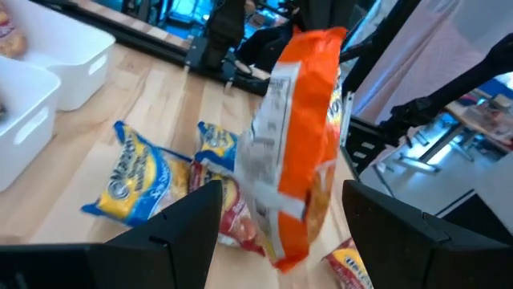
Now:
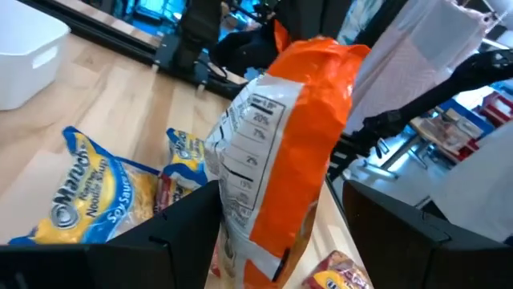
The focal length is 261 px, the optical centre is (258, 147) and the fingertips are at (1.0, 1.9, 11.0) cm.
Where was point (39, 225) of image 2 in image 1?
[102, 196]
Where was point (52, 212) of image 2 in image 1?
[109, 187]
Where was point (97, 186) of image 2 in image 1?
[141, 169]
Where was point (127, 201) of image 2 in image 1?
[166, 181]
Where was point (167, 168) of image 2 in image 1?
[198, 155]
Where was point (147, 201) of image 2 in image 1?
[182, 183]
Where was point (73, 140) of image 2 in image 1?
[122, 132]
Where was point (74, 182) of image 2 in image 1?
[124, 164]
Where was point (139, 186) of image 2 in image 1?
[175, 170]
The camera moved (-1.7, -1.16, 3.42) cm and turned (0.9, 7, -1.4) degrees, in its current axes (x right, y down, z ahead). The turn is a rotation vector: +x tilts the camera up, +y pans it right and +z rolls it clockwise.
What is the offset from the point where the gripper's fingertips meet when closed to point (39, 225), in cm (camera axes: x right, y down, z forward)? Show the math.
Same point in image 1: (102, 196)
Lens distortion: small
Without the rotation = (102, 196) rotated by (-0.9, -7, 1.4) degrees = (53, 200)
Shift in y = 200 − 225 = -25 px
Pixels from centre = 200 − 147 = 53 px
Depth = (focal length × move down − pixels from centre × move ahead) ÷ shift = (261 × (-1.16) − 53 × 3.42) ÷ (-25) = (-302.76 − 181.26) ÷ (-25) = -484.02 ÷ (-25) = 19.4 cm
Right of the camera ≈ -16.6 cm
Down from the camera ≈ 5.9 cm
From the fingertips = (right, down, depth) − fingertips = (-16.6, 5.9, 19.4) − (1.0, 1.9, 11.0) = (-17.6, 4.0, 8.4) cm
Between the fingers? no
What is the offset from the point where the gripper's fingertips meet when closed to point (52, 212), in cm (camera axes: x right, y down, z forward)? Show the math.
Same point in image 1: (109, 187)
Lens distortion: small
Without the rotation = (109, 187) rotated by (-0.9, -7, 1.4) degrees = (62, 190)
Shift in y = 190 − 212 = -22 px
Pixels from centre = 190 − 147 = 43 px
Depth = (focal length × move down − pixels from centre × move ahead) ÷ shift = (261 × (-1.16) − 43 × 3.42) ÷ (-22) = (-302.76 − 147.06) ÷ (-22) = -449.82 ÷ (-22) = 20.4 cm
Right of the camera ≈ -16.4 cm
Down from the camera ≈ 5.2 cm
From the fingertips = (right, down, depth) − fingertips = (-16.4, 5.2, 20.4) − (1.0, 1.9, 11.0) = (-17.4, 3.3, 9.4) cm
Between the fingers? no
